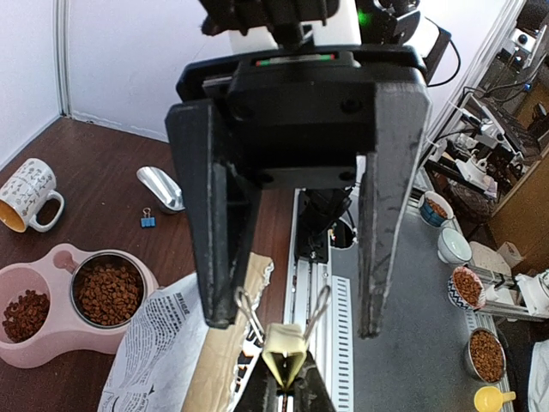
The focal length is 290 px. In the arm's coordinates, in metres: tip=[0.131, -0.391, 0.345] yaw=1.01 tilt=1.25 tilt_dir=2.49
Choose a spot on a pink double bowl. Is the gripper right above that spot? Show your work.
Pink double bowl: pixel (65, 330)
Going straight down, the gripper lands at: (285, 364)
Gap right in the image: about -0.220 m
Gap up in the image: about 0.067 m
Image right, in the arm's axes = (cos(yaw), sin(yaw)) = (cos(1.01), sin(1.01)) = (0.532, 0.847)
Image up, in the arm's axes = (-sin(yaw), cos(yaw)) = (-0.847, 0.532)
Move = gap right * image right + gap up * image up = -0.220 * (0.532, 0.847) + 0.067 * (-0.847, 0.532) = (-0.174, -0.151) m
Goal = tip + move = (0.131, -0.391) + (-0.174, -0.151) = (-0.043, -0.542) m
Distance to move = sqrt((-0.174)^2 + (-0.151)^2) = 0.230 m
Lined up (within 0.02 m)? 0.230 >= 0.02, so no
